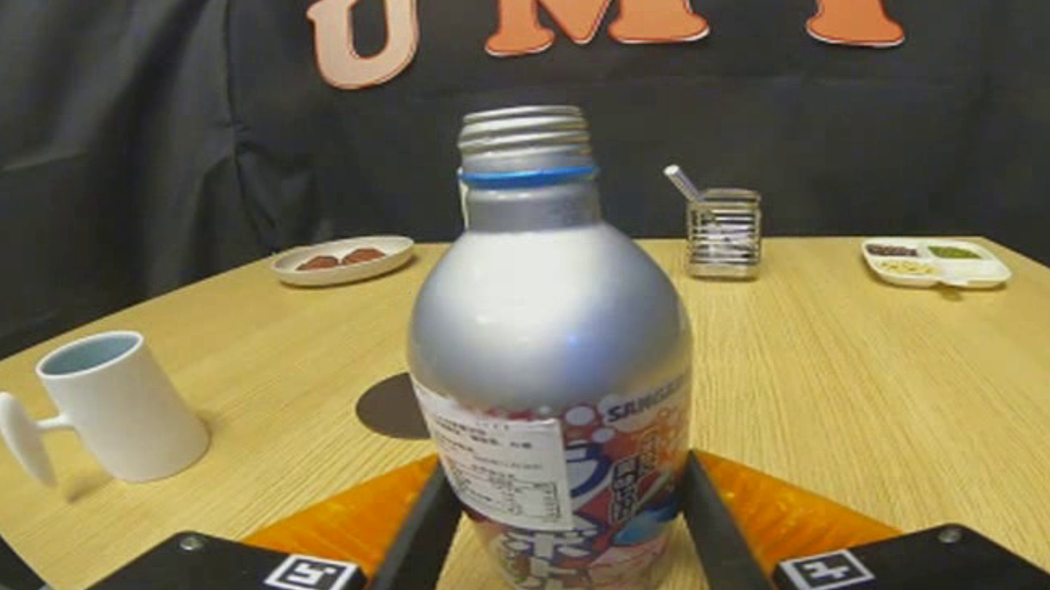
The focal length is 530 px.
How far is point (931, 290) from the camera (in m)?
0.443
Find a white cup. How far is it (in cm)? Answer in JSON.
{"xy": [127, 406], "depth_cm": 20.8}
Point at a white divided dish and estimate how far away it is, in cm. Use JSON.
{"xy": [935, 261], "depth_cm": 48.3}
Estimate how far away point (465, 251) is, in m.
0.115
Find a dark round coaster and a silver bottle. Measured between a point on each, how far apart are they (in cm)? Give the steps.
Dark round coaster: at (387, 406), depth ≈ 32.6 cm
Silver bottle: at (549, 353), depth ≈ 10.1 cm
Offset across the image ≈ 13.6 cm
Depth offset = 32.6 - 10.1 = 22.5 cm
Distance = √(offset across the image² + depth offset²) = √(13.6² + 22.5²) = 26.3 cm
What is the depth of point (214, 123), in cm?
95.3
